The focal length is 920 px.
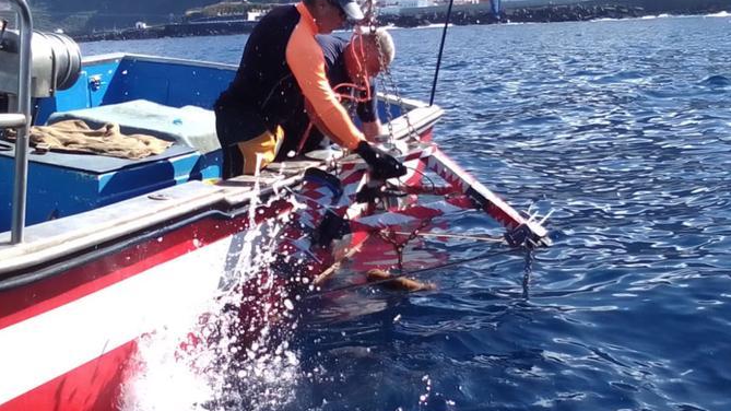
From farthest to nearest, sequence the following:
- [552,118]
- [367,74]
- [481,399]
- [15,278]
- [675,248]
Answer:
[552,118], [675,248], [367,74], [481,399], [15,278]

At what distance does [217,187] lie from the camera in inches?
199

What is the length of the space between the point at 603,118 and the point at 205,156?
955 cm

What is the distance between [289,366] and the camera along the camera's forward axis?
17.8ft

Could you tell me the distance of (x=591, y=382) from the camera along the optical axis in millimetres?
5181

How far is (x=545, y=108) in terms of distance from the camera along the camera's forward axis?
16317mm

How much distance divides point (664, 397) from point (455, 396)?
1122 millimetres

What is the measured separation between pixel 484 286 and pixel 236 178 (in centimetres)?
238

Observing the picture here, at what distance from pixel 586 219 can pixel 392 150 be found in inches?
130

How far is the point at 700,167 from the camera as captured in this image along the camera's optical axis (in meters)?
10.1

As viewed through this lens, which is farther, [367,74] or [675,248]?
[675,248]

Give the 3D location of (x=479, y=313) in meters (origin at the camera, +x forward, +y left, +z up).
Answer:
(6.30, -0.78, -0.74)

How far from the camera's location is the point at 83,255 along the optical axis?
3998mm

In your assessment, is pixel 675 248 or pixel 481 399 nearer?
pixel 481 399

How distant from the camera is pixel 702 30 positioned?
160 feet

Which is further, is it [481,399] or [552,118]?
[552,118]

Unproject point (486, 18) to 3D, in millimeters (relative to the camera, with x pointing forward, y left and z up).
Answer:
(79761, -10536, 16284)

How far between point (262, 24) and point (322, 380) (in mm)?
2322

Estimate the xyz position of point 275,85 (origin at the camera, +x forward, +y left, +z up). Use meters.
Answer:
(5.91, 0.58, 0.77)

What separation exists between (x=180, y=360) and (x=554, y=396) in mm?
2042

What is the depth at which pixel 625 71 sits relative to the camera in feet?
76.8

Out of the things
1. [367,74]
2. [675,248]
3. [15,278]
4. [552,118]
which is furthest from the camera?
[552,118]

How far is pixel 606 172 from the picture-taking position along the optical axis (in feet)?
34.0
